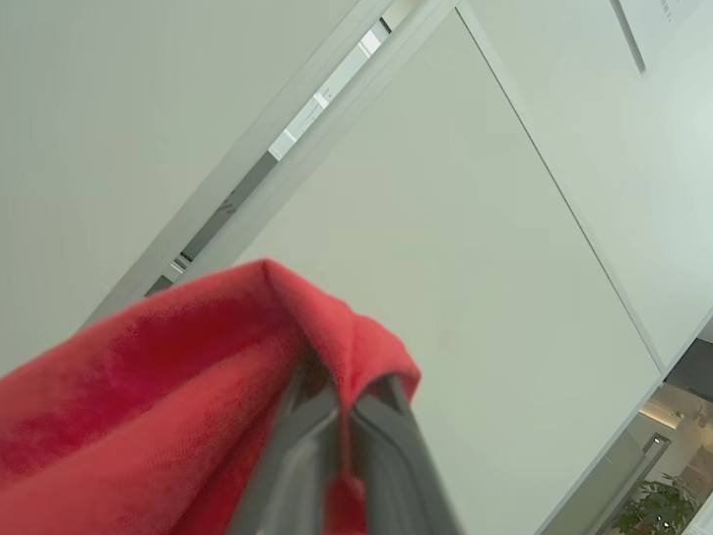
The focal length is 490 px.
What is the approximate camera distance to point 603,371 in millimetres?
962

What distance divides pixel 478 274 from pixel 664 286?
452 millimetres

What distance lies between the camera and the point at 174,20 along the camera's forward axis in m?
0.48

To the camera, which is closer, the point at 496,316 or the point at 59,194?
the point at 59,194

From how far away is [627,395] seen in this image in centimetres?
102.8

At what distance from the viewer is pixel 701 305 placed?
3.389 ft

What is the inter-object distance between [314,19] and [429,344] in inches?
18.49

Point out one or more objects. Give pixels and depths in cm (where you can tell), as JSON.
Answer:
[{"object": "potted plant", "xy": [649, 525], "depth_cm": 373.7}, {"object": "red garment", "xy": [93, 456]}]

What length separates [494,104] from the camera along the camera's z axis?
2.168 feet

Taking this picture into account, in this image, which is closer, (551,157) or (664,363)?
(551,157)

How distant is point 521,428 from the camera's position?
0.91 meters

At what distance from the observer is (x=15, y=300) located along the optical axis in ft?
1.59

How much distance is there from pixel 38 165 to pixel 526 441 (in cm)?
90.3

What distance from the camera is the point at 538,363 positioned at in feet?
2.85

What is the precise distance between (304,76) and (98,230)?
0.28m

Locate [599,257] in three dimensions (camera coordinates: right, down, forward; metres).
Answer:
(0.412, -0.015, 0.843)

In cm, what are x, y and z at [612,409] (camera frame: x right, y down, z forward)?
(53.4, 29.8, 101.7)

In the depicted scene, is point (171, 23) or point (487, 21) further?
point (487, 21)
